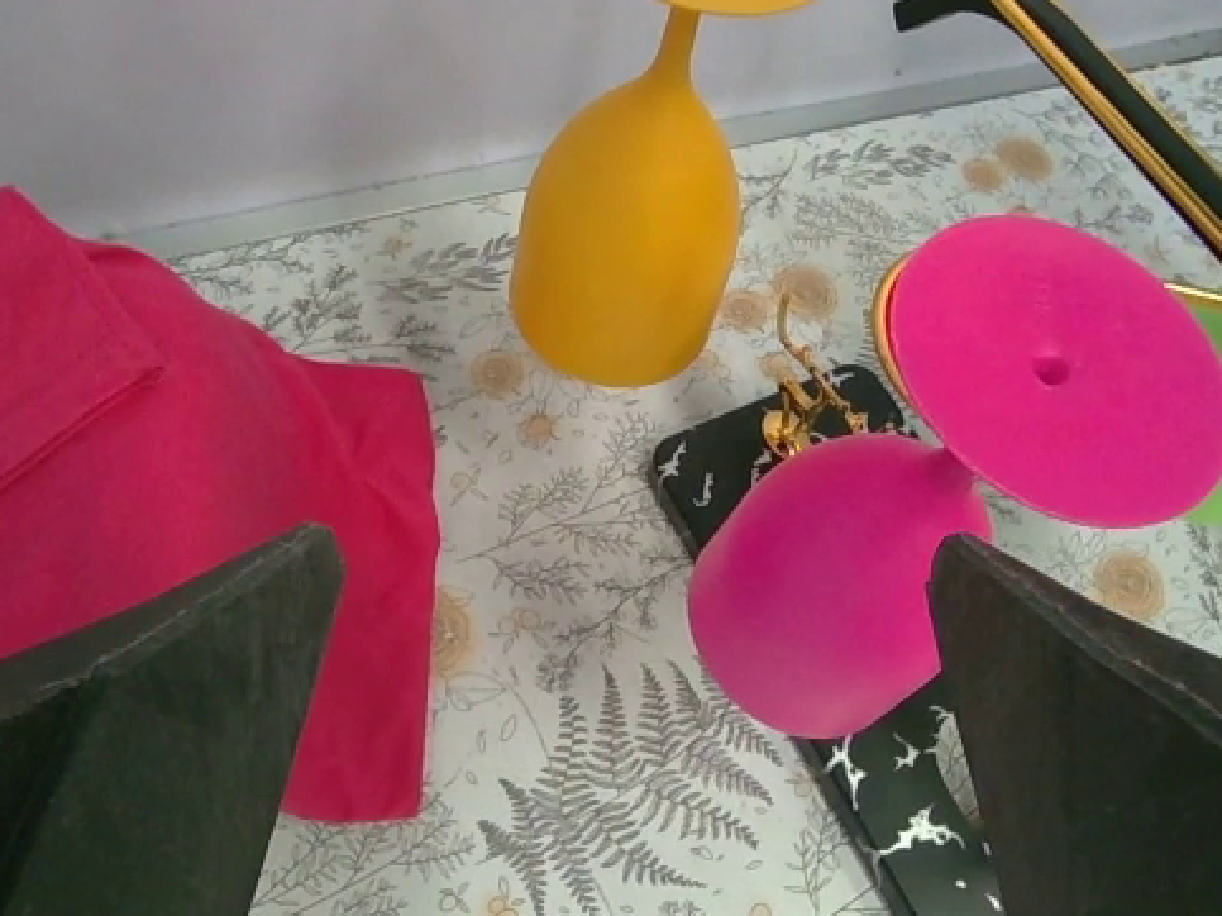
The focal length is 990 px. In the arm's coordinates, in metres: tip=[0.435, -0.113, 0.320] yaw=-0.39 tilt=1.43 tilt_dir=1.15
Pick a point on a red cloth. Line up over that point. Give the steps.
Red cloth: at (64, 433)
Spot straight below the gripper: (491, 852)
Error right in the picture ≈ -0.161 m
Error up in the picture ≈ 0.109 m
Picture right, in the arm's axes = (cos(yaw), sin(yaw)) = (cos(-0.39), sin(-0.39)) = (0.925, -0.380)
Picture up, in the arm's axes = (-sin(yaw), cos(yaw)) = (0.380, 0.925)
Move = error right × picture right + error up × picture up = -0.161 × (0.925, -0.380) + 0.109 × (0.380, 0.925) = (-0.108, 0.162) m
Target = tip + move = (0.435, -0.113) + (-0.108, 0.162) = (0.327, 0.049) m
Distance to move = √((-0.108)² + 0.162²) = 0.195 m
Lined up already (within 0.02 m)? 0.195 ≥ 0.02, so no
